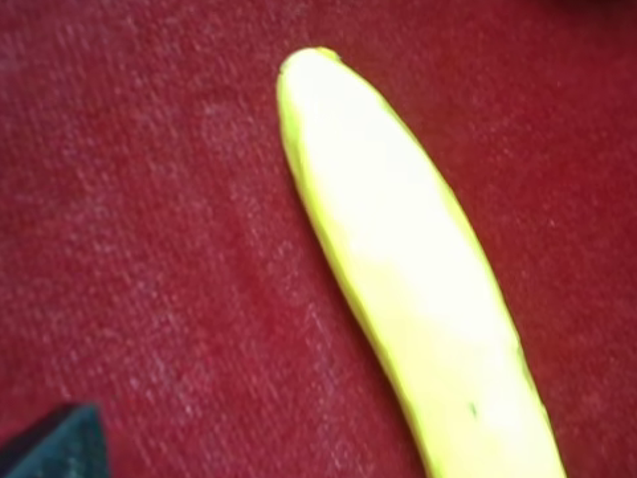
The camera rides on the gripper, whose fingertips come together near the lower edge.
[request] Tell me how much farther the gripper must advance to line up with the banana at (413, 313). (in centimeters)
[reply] ~5.5 centimeters
